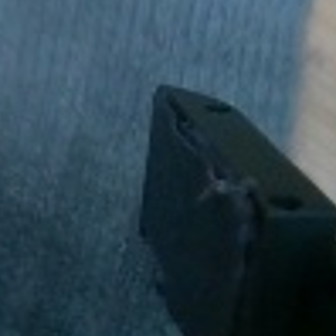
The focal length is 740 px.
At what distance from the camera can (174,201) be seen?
0.093 meters

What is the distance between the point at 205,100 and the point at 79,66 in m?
0.026

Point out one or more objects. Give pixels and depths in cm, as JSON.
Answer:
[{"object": "grey glove", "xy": [42, 130], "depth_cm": 12.3}]

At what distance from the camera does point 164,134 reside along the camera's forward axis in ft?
0.316

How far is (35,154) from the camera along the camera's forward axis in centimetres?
12.4

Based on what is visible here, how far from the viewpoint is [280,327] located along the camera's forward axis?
0.254ft

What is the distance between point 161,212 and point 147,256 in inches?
1.14

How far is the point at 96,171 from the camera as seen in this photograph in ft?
0.405

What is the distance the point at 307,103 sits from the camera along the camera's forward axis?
143 millimetres

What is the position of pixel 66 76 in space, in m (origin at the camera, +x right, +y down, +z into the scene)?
(-0.016, -0.014, 0.116)

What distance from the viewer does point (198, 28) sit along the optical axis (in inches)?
5.36

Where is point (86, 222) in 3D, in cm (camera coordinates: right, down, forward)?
(-1.4, 0.9, 12.4)

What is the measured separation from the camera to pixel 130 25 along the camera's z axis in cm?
12.4
